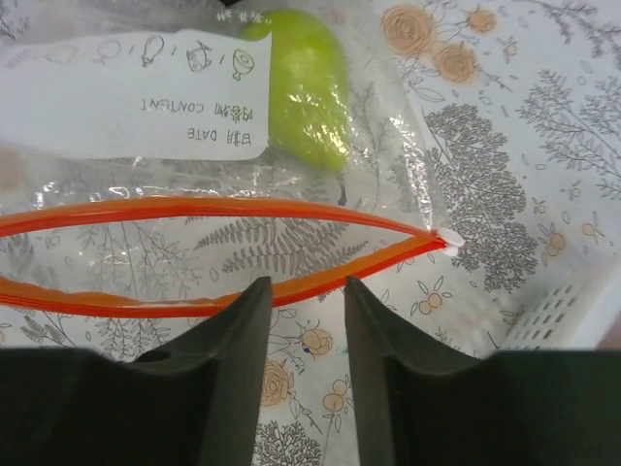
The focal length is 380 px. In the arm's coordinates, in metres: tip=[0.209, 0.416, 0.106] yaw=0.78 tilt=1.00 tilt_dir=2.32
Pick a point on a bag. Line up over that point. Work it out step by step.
Bag: pixel (186, 118)
Spot straight below the gripper: (301, 286)
Error right in the picture ≈ -0.050 m
Error up in the picture ≈ 0.066 m
Picture right, in the arm's axes = (cos(yaw), sin(yaw)) = (cos(0.78), sin(0.78)) = (0.711, 0.703)
Picture up, in the arm's axes = (-sin(yaw), cos(yaw)) = (-0.703, 0.711)
Move = error right · picture right + error up · picture up = -0.050 · (0.711, 0.703) + 0.066 · (-0.703, 0.711) = (-0.082, 0.012) m
New position = tip + move = (0.209, 0.416) + (-0.082, 0.012) = (0.127, 0.428) m
Distance to move = √((-0.082)² + 0.012²) = 0.083 m
Lined up already (within 0.02 m)? 0.083 ≥ 0.02, so no
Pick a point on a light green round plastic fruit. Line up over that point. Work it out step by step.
Light green round plastic fruit: pixel (309, 84)
Spot straight below the gripper: (301, 286)
Error right in the picture ≈ 0.001 m
Error up in the picture ≈ 0.106 m
Picture right, in the arm's axes = (cos(yaw), sin(yaw)) = (cos(0.78), sin(0.78)) = (0.711, 0.703)
Picture up, in the arm's axes = (-sin(yaw), cos(yaw)) = (-0.703, 0.711)
Move = error right · picture right + error up · picture up = 0.001 · (0.711, 0.703) + 0.106 · (-0.703, 0.711) = (-0.074, 0.076) m
New position = tip + move = (0.209, 0.416) + (-0.074, 0.076) = (0.135, 0.492) m
Distance to move = √((-0.074)² + 0.076²) = 0.106 m
Lined up already (within 0.02 m)? 0.106 ≥ 0.02, so no
